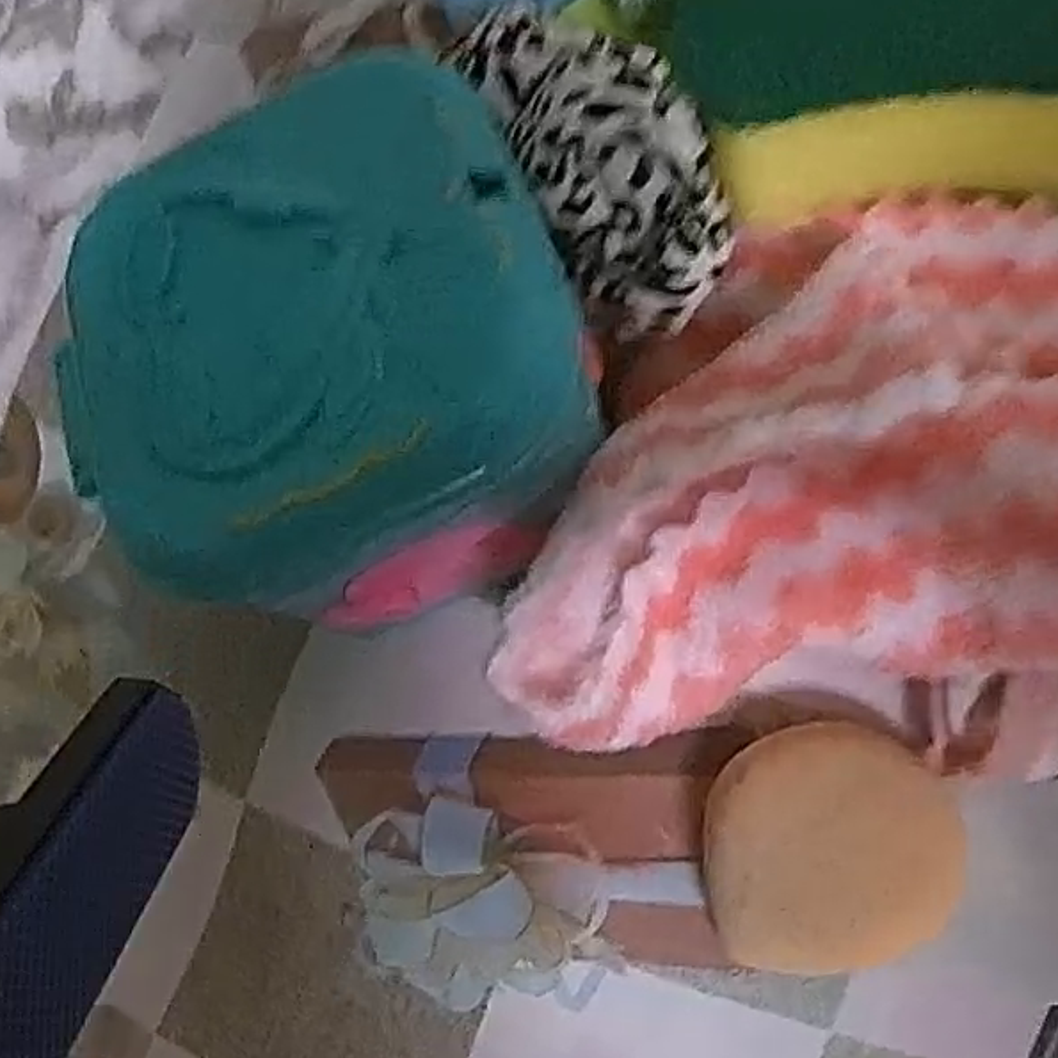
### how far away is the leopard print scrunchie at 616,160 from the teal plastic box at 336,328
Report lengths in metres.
0.066 metres

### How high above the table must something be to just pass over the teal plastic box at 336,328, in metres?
0.089 metres

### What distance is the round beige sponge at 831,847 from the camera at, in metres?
0.191 metres

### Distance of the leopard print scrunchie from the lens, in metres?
0.198 metres

